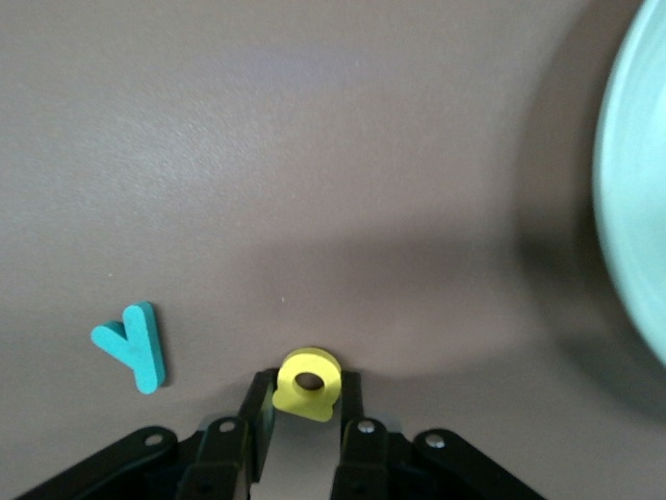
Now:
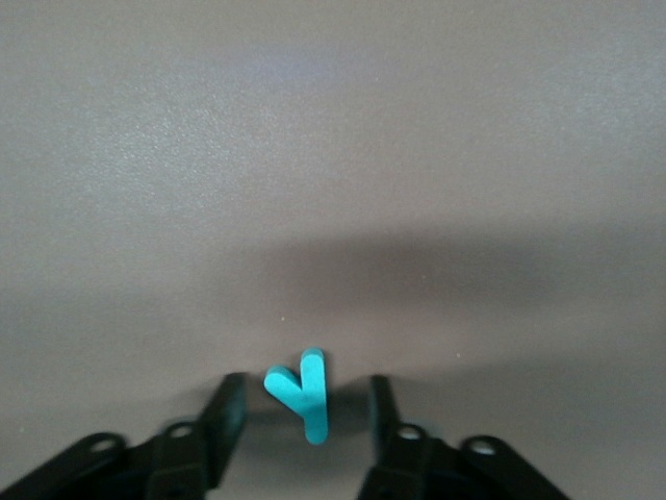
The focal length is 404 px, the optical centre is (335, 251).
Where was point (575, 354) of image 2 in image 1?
[399, 292]
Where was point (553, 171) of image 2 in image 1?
[353, 110]
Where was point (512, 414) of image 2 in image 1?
[342, 356]
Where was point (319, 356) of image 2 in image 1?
[141, 308]
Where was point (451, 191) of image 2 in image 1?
[255, 138]
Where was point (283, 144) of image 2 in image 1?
[91, 107]
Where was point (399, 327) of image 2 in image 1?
[220, 276]
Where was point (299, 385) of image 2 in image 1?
[125, 338]
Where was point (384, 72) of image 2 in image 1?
[178, 28]
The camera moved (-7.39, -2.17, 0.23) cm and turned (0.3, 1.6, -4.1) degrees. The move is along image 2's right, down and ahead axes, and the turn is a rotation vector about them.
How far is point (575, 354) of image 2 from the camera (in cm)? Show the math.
Same point in image 1: (399, 292)
Lens distortion: small
Without the rotation = (399, 292) rotated by (-0.3, -1.6, 4.1) degrees = (384, 298)
Parallax in x = 384 - 575 = -191 px
Pixels from centre = 384 - 335 = 49 px
Depth = (focal length * move right - pixels from centre * move ahead) / parallax = (404 * (-7.39) - 49 * 0.23) / (-191) = (-2985.56 - 11.27) / (-191) = -2996.83 / (-191) = 15.7 cm
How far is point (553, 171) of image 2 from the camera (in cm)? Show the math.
Same point in image 1: (353, 110)
Lens distortion: small
Without the rotation = (353, 110) rotated by (-0.3, -1.6, 4.1) degrees = (352, 114)
Parallax in x = 352 - 553 = -201 px
Pixels from centre = 352 - 335 = 17 px
Depth = (focal length * move right - pixels from centre * move ahead) / parallax = (404 * (-7.39) - 17 * 0.23) / (-201) = (-2985.56 - 3.91) / (-201) = -2989.47 / (-201) = 14.9 cm
